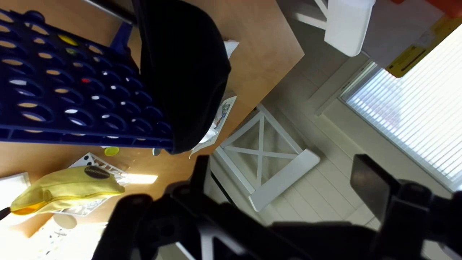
The yellow banana-shaped pouch has a width of 85 millimetres.
A straight line from the yellow banana-shaped pouch at (69, 187) to the yellow label at (410, 59) would be 1465 millimetres long.
